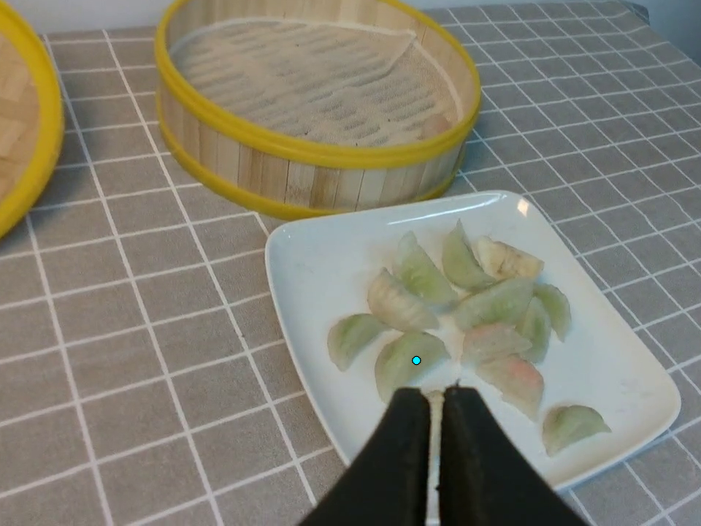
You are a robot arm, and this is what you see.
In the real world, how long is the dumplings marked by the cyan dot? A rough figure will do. 48 mm
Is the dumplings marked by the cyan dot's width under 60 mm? yes
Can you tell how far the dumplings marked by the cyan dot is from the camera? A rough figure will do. 405 mm
